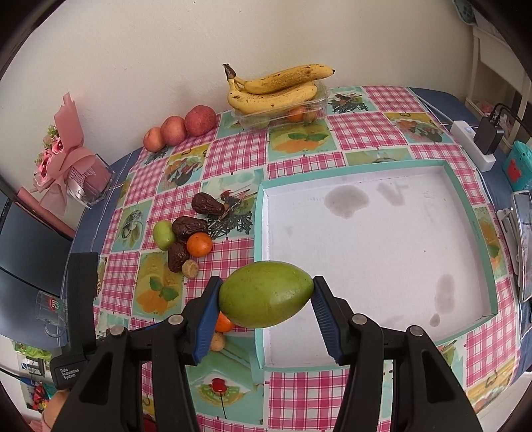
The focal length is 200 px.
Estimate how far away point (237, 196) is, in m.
0.311
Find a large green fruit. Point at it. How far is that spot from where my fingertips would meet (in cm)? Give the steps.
Where the fingertips would meet: at (266, 284), depth ≈ 12.9 cm
Large green fruit: at (266, 294), depth ≈ 9.5 cm
Ahead = object depth - fingertip depth = 9.5 - 12.9 = -3.4 cm
Right of the fingertips ≈ 0.0 cm
Down from the fingertips ≈ -0.5 cm
Distance = √(ahead² + right² + down²) = √((-3.4)² + 0.0² + (-0.5)²) = 3.4 cm
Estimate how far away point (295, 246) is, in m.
0.244
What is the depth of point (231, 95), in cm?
31.6
